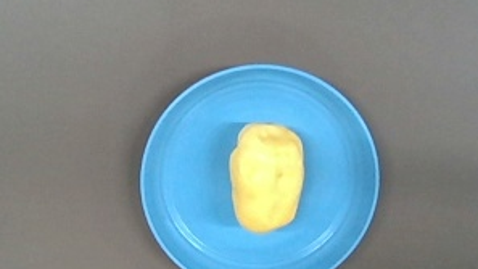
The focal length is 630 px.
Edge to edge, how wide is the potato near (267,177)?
About 5.7 cm.

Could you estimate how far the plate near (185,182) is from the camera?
About 53.1 cm.

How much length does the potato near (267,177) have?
About 8.5 cm.

